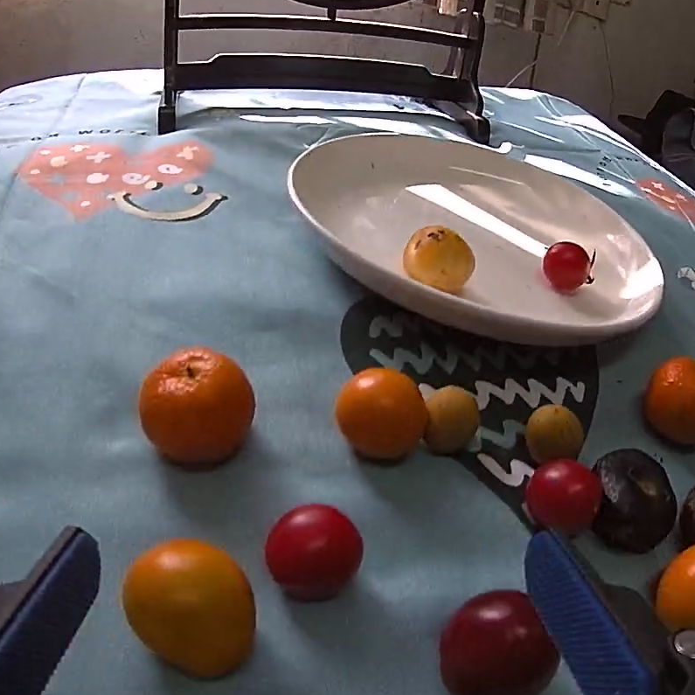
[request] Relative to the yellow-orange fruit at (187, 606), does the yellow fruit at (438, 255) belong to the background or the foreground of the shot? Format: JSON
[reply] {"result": "the background"}
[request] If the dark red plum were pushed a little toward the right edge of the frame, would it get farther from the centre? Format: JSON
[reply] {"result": "yes"}
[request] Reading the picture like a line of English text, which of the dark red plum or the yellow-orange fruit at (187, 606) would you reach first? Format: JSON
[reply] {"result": "the yellow-orange fruit"}
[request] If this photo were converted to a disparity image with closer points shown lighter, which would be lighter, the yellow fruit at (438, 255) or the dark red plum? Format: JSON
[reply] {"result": "the dark red plum"}
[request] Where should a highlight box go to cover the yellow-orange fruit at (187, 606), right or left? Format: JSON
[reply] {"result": "left"}
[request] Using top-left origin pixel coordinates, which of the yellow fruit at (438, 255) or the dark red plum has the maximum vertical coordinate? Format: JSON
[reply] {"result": "the dark red plum"}
